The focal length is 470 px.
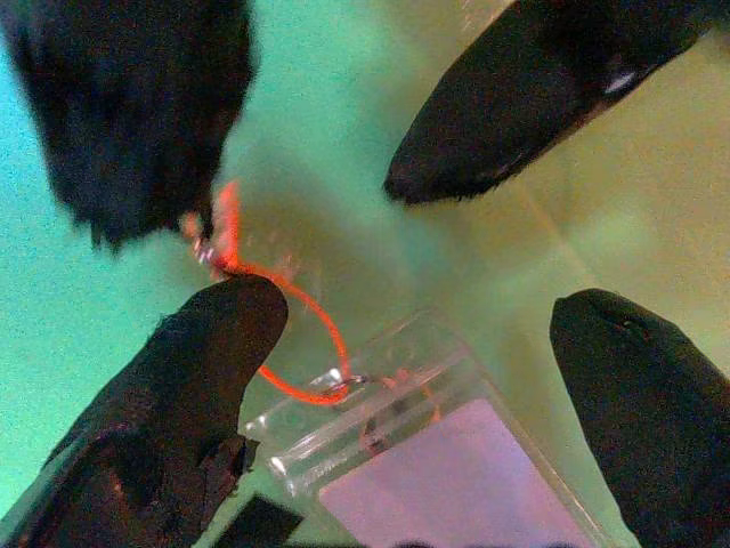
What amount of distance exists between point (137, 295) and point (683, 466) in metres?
0.120

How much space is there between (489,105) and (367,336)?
0.070 m

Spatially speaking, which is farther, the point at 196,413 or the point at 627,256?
the point at 627,256

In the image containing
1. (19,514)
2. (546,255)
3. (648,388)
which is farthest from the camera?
(546,255)

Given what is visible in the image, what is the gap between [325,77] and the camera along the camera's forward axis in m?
0.121

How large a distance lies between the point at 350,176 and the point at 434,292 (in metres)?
0.041

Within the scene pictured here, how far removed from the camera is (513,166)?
0.095 metres

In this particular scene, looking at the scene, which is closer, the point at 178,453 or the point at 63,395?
the point at 178,453

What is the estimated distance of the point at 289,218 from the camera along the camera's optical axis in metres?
0.122

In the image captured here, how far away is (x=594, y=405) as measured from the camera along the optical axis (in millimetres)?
85

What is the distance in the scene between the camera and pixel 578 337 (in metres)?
0.092

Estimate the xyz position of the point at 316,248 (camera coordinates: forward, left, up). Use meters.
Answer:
(0.126, 0.014, 0.007)

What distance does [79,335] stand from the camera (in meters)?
0.120

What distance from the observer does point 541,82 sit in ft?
0.260

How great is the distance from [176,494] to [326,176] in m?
0.085

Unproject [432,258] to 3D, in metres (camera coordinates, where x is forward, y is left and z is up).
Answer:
(0.135, -0.019, 0.004)

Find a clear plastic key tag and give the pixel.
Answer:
(422, 446)

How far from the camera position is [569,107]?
7.8cm
